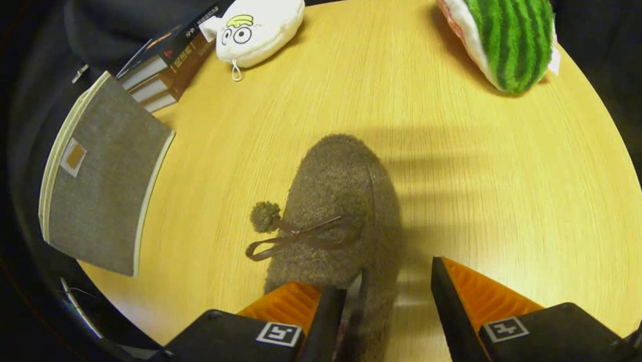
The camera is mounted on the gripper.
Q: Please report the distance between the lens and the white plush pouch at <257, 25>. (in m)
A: 0.319 m
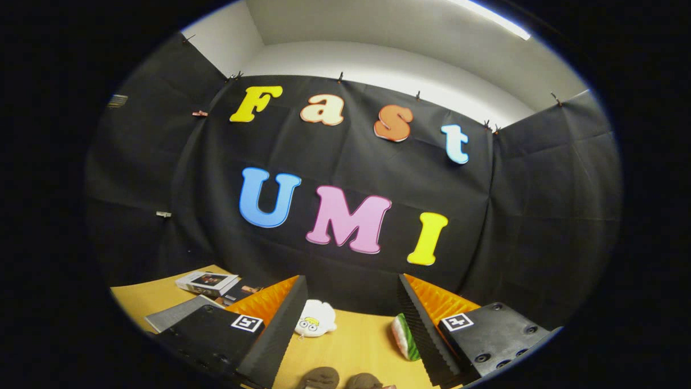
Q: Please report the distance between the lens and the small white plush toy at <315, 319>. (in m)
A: 0.471 m
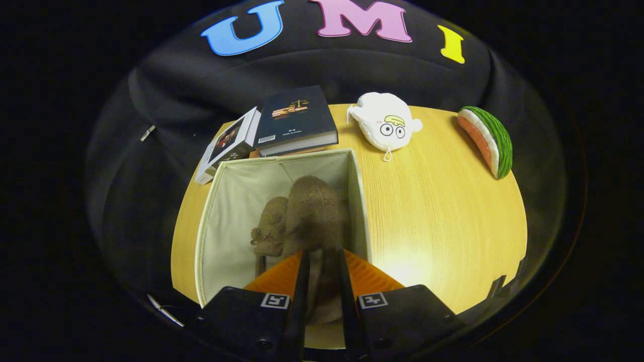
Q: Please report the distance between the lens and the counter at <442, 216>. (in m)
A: 0.285 m
